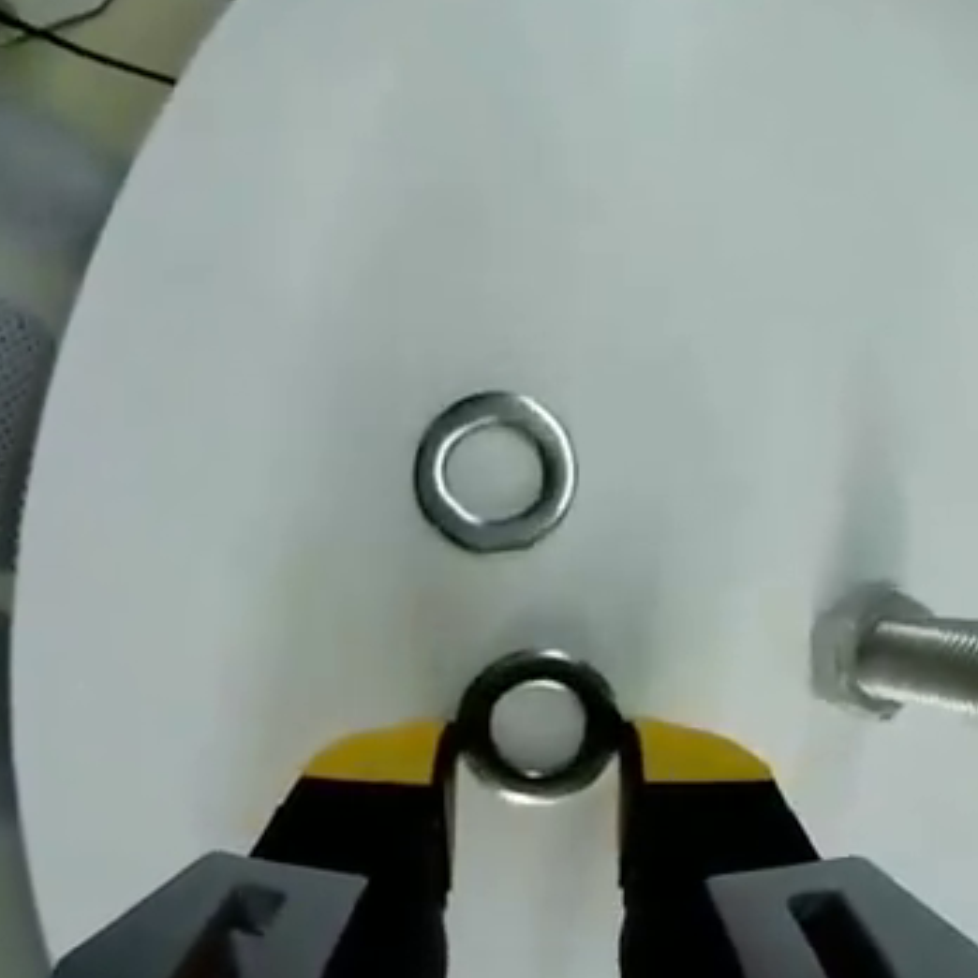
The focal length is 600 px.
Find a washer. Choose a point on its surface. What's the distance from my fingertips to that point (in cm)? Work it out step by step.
Where the fingertips would meet: pixel (527, 739), depth ≈ 12.5 cm
Washer: pixel (479, 411), depth ≈ 13.0 cm
Ahead = object depth − fingertip depth = 13.0 − 12.5 = 0.5 cm
Right of the fingertips ≈ -1.1 cm
Down from the fingertips ≈ -7.4 cm
Distance = √(ahead² + right² + down²) = √(0.5² + (-1.1)² + (-7.4)²) = 7.5 cm
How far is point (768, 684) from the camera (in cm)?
11.9
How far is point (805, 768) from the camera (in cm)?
11.5
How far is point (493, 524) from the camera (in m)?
0.13
